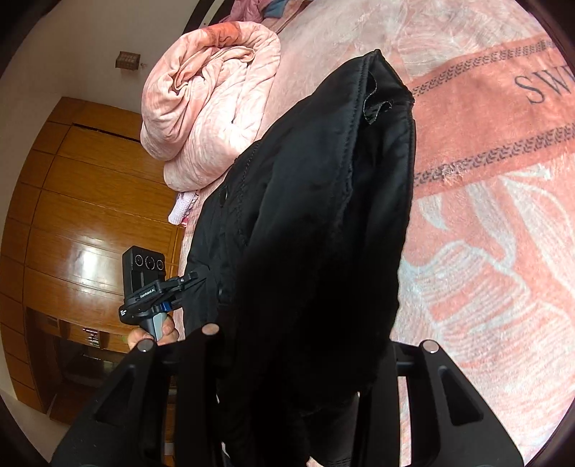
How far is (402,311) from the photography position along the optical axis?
6.06 inches

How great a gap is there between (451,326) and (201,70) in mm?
756

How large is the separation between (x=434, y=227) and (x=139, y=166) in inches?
97.15

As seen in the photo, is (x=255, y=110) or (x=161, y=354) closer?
(x=161, y=354)

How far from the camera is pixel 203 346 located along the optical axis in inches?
2.65

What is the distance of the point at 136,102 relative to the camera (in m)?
1.665

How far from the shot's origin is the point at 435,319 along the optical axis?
0.423 ft

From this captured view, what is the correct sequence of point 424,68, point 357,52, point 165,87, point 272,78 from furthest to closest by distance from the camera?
point 272,78 → point 165,87 → point 357,52 → point 424,68

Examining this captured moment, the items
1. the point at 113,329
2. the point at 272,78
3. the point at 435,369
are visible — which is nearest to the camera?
the point at 435,369

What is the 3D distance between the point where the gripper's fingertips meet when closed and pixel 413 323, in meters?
0.103

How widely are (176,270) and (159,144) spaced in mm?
1678

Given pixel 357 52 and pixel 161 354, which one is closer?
pixel 161 354

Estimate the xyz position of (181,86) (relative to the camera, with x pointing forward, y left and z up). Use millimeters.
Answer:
(455, 296, 410)

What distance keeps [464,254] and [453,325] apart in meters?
0.051

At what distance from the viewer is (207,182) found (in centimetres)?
70.9

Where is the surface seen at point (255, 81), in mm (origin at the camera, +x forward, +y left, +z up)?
(524, 97, 447)

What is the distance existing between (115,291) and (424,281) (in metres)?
2.276

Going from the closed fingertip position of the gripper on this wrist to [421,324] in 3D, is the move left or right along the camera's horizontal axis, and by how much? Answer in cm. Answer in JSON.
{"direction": "right", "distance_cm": 10.1}

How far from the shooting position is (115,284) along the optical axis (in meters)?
1.561

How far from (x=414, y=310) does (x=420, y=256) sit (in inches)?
1.70

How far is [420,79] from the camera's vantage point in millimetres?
168

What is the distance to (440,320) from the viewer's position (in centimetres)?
12.6

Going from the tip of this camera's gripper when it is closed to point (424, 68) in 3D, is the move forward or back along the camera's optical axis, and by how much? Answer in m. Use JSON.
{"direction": "forward", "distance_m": 0.032}

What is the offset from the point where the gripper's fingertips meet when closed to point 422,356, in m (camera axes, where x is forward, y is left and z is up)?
(-0.067, -0.049, -0.009)

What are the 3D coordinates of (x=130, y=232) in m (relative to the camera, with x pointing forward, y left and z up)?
(1.727, 1.519, 0.023)

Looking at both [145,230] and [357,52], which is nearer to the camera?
[357,52]

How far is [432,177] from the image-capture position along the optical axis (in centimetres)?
15.4
